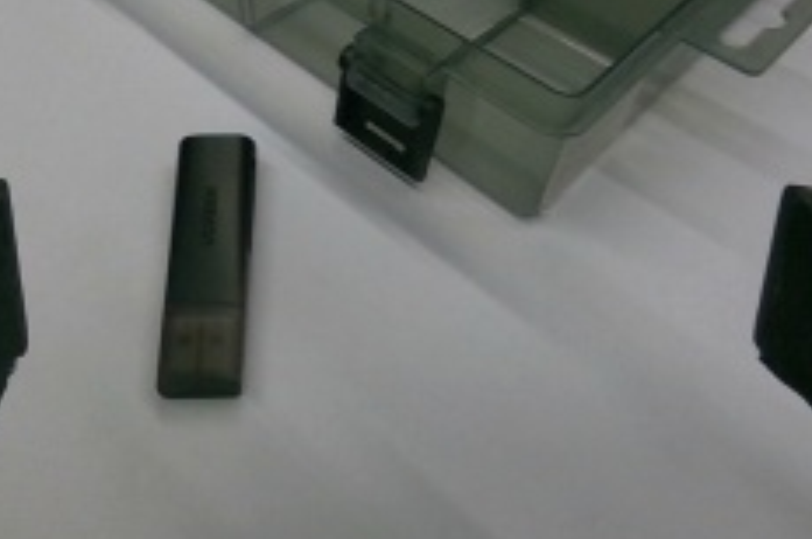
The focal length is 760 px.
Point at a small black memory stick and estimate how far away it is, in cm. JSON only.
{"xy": [204, 320], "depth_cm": 14.7}
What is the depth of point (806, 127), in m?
0.195
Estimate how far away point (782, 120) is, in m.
0.196
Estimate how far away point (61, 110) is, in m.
0.197
